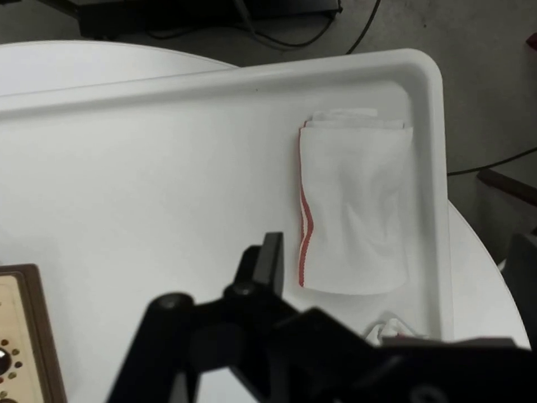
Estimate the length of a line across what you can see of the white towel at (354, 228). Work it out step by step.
Actual size: about 16.4 cm
Edges: (354, 294), (355, 111)
Size in the image = sqrt((355 - 354)^2 + (294 - 111)^2) = 183 px
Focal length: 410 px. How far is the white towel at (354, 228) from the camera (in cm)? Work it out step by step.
Distance = focal length * actual size / size in the image = 410 * 16.4 / 183 = 36.7 cm
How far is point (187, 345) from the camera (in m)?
0.092
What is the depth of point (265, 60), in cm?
116.6
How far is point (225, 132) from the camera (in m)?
0.368
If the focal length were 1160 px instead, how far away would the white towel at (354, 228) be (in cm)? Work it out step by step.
Distance = focal length * actual size / size in the image = 1160 * 16.4 / 183 = 104.0 cm
